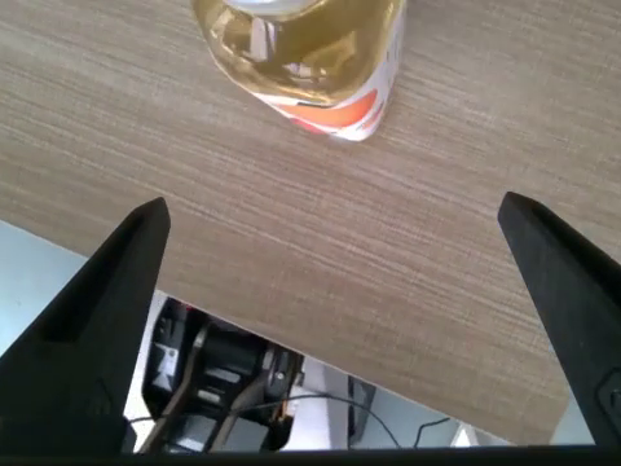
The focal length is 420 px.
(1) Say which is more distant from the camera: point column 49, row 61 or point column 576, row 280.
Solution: Point column 49, row 61.
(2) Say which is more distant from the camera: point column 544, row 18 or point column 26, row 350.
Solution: Point column 544, row 18.
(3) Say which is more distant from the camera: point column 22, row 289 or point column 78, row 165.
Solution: Point column 22, row 289.
